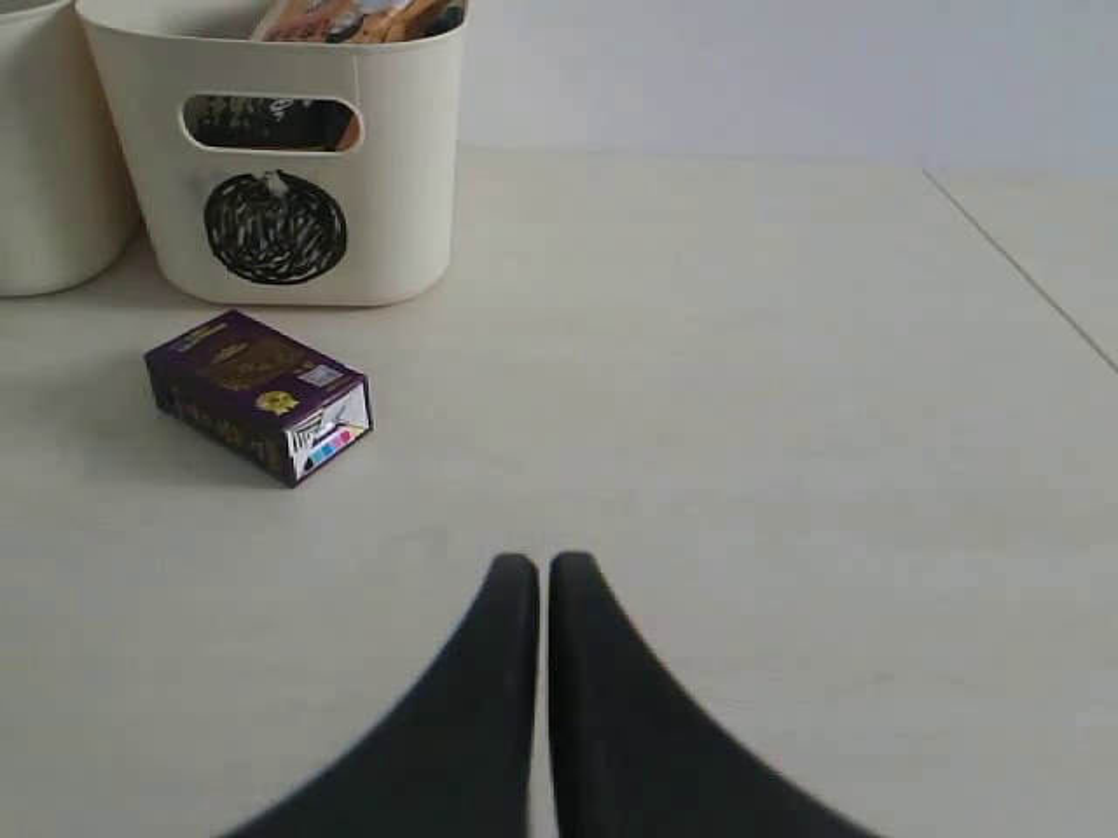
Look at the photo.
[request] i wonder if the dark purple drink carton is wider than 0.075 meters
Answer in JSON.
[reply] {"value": false}
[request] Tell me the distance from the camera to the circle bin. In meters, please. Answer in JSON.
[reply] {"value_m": 0.433}
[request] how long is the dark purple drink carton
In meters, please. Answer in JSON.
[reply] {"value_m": 0.094}
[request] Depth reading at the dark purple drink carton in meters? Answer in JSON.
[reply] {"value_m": 0.364}
